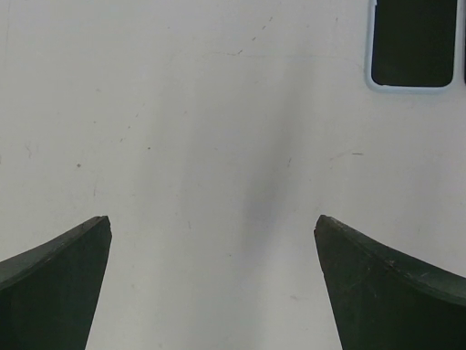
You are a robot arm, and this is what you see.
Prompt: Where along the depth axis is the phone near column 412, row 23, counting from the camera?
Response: ~329mm

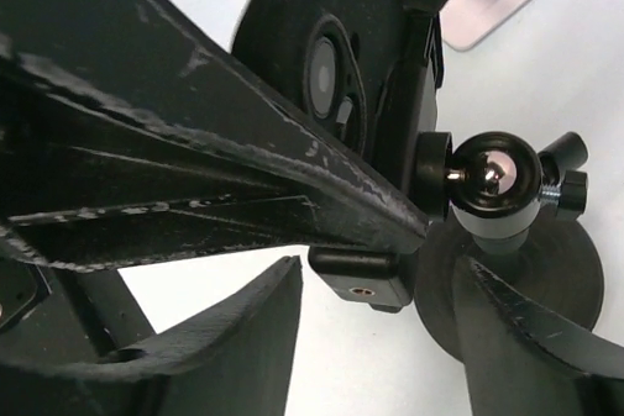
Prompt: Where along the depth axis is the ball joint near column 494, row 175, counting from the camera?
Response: ~136mm

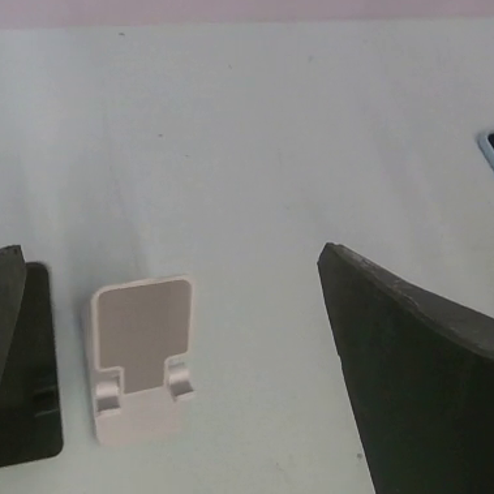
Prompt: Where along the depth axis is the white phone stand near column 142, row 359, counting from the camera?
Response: ~335mm

